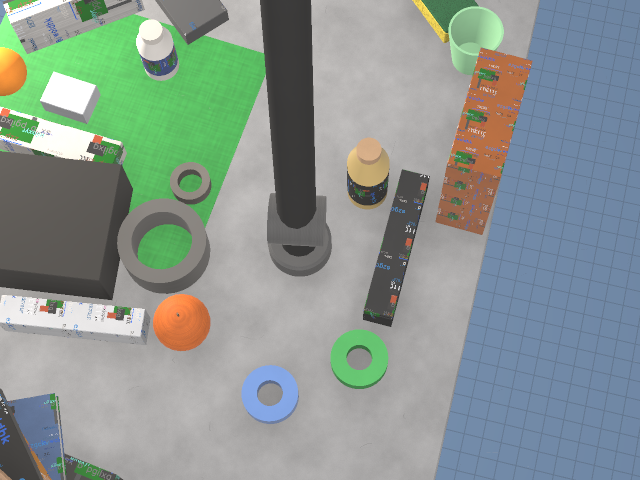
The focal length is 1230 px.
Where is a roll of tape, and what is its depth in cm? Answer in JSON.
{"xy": [366, 344], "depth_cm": 152.4}
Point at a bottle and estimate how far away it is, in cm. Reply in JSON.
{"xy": [157, 50], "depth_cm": 159.3}
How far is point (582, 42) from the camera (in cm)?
261.8
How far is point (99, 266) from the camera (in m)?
1.49
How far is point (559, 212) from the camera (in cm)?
249.8
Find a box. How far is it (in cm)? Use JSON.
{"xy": [74, 319], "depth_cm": 151.6}
